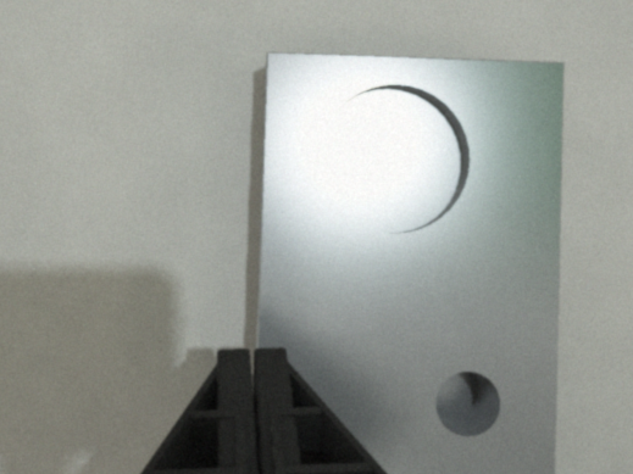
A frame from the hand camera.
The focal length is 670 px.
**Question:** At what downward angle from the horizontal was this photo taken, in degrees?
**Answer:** 84

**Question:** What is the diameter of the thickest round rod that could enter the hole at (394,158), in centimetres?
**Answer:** 3.7

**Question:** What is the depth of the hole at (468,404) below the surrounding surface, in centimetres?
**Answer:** 1.6

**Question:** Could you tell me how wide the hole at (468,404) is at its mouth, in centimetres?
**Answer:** 1.6

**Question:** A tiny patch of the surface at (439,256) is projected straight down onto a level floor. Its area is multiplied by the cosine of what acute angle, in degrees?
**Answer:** 0

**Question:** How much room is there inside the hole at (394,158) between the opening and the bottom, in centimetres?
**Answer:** 0.6

